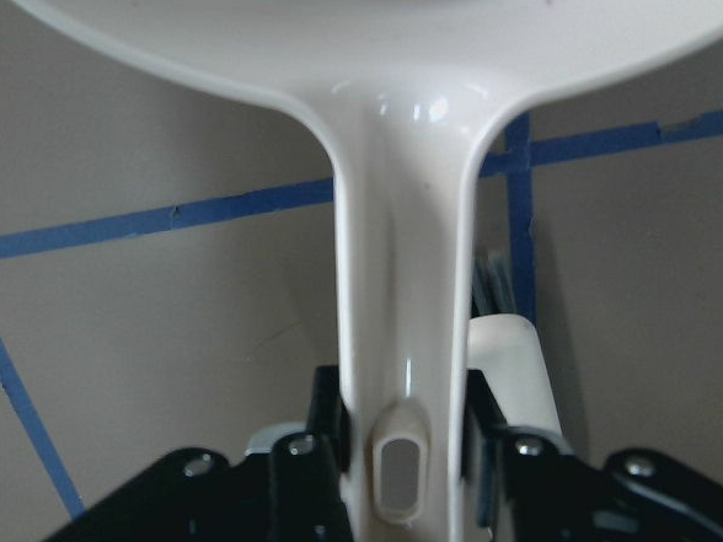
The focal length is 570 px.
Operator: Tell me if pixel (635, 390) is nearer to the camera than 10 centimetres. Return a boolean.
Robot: False
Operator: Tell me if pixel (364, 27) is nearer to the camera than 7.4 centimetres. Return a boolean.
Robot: False
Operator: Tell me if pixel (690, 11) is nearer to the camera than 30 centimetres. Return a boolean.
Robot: True
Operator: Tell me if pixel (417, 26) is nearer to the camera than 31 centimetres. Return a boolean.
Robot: True
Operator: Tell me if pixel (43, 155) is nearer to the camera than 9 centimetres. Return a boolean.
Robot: False
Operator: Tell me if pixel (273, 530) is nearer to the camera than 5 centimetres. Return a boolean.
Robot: False
